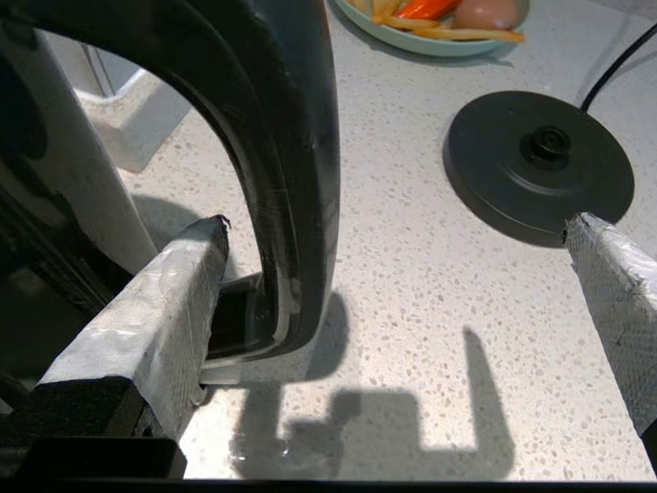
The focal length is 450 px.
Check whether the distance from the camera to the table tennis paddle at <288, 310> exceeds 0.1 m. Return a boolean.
table tennis paddle not visible
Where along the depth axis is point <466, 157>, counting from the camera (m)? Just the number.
0.310
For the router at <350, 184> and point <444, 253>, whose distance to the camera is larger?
not visible
